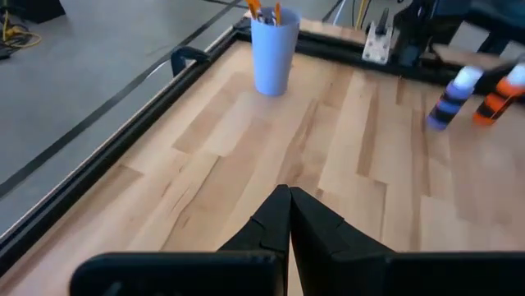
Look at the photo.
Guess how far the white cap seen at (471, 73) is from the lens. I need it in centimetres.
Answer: Its depth is about 37.5 centimetres.
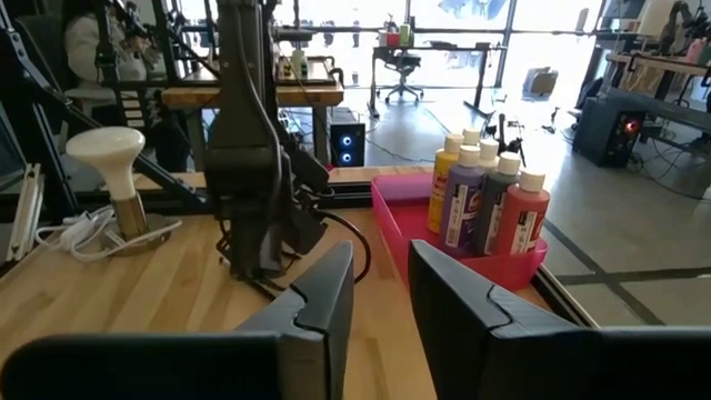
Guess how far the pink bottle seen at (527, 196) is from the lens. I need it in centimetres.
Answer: Its depth is about 42.9 centimetres.
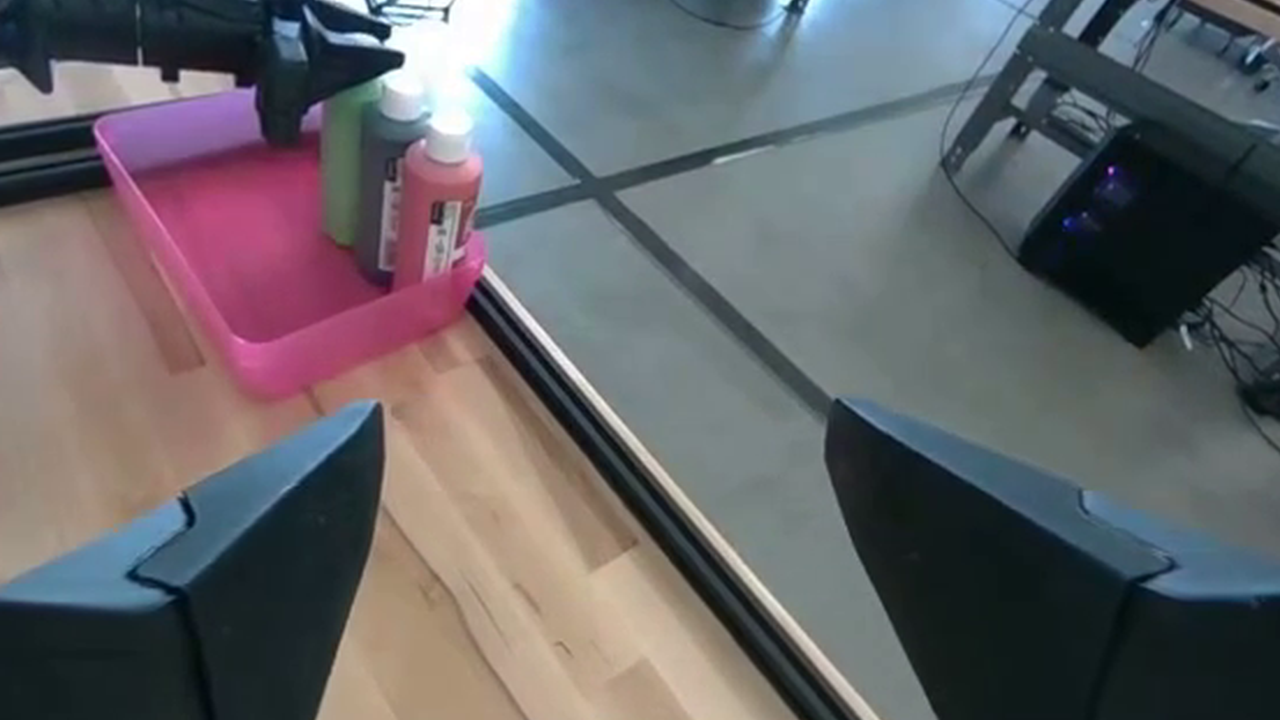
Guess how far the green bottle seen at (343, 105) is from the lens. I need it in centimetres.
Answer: Its depth is about 50.0 centimetres.
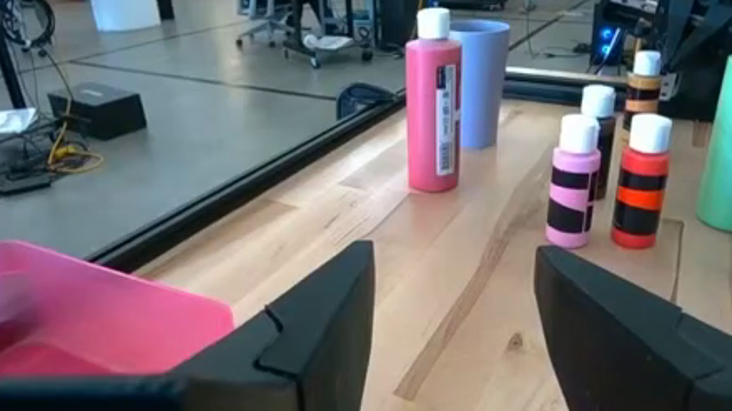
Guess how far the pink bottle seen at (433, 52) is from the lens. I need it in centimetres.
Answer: Its depth is about 44.7 centimetres.
